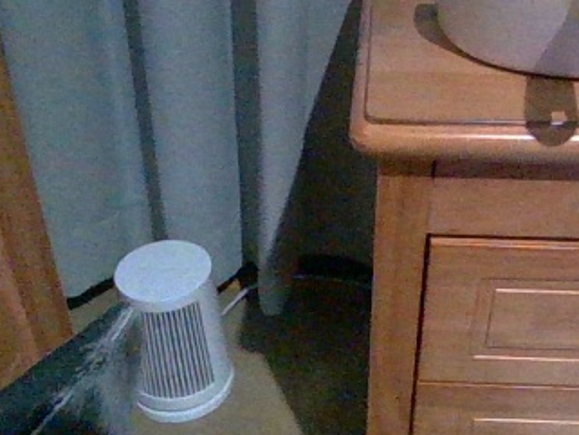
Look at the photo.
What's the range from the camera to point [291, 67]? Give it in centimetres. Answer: 78.3 cm
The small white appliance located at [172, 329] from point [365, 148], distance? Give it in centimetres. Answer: 43.2 cm
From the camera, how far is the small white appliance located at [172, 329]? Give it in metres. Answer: 0.816 m
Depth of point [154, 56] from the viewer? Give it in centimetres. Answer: 81.6 cm
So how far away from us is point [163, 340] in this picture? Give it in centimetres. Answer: 82.6 cm
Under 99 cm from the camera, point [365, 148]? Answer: Yes
